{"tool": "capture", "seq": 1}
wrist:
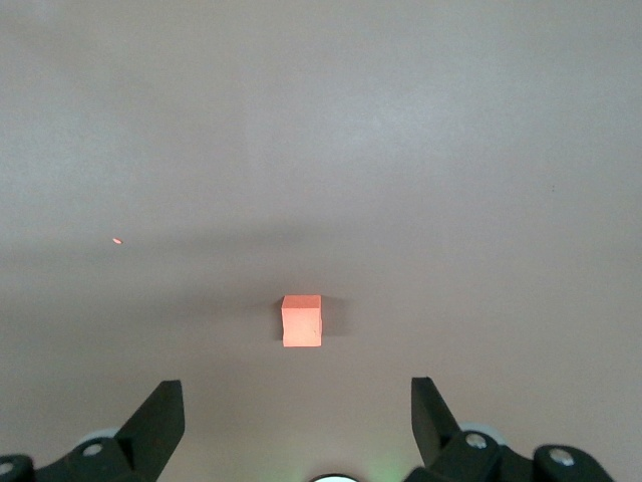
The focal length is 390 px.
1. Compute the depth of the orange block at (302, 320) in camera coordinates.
The camera is separated from the orange block at (302, 320) by 59.5 centimetres.
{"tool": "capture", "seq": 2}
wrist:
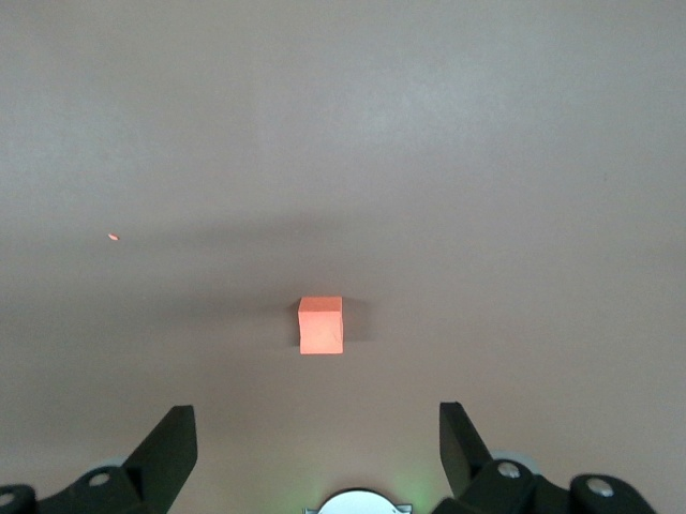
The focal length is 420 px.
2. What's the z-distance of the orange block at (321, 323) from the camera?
The orange block at (321, 323) is at a depth of 57.2 centimetres.
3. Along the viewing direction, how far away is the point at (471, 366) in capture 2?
The point at (471, 366) in capture 2 sits 64.5 centimetres from the camera.
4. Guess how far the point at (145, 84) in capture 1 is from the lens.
Judging by eye, the point at (145, 84) in capture 1 is 58.1 centimetres from the camera.
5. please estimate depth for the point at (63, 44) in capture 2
The point at (63, 44) in capture 2 sits 53.7 centimetres from the camera.
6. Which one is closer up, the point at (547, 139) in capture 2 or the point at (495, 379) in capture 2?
Of the point at (547, 139) in capture 2 and the point at (495, 379) in capture 2, the camera is closer to the point at (547, 139) in capture 2.
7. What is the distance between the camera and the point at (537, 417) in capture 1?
The estimated depth of the point at (537, 417) in capture 1 from the camera is 68.1 centimetres.
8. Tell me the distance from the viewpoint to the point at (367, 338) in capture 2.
Relative to the camera, the point at (367, 338) in capture 2 sits at a depth of 63.7 centimetres.
